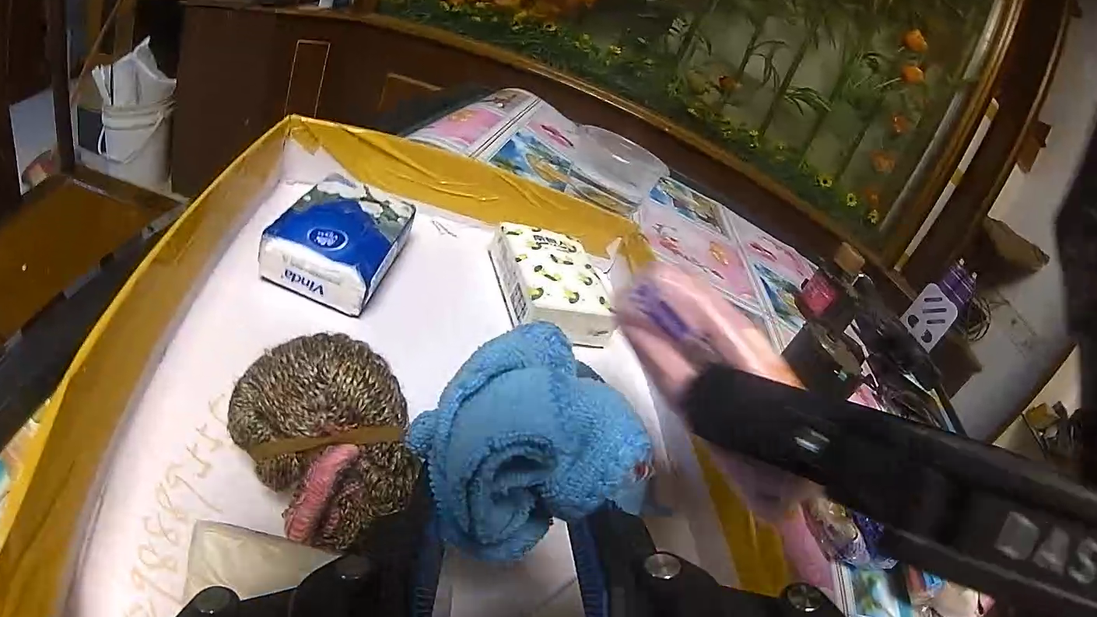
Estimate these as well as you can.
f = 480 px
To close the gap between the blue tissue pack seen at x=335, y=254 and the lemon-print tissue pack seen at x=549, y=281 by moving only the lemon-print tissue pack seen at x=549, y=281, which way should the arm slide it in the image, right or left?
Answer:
left
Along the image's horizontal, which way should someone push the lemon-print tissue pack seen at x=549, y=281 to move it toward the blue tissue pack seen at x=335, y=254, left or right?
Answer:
left
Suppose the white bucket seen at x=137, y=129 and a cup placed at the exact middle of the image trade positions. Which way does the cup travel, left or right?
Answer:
left
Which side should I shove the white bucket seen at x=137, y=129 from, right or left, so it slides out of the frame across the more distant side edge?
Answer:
left
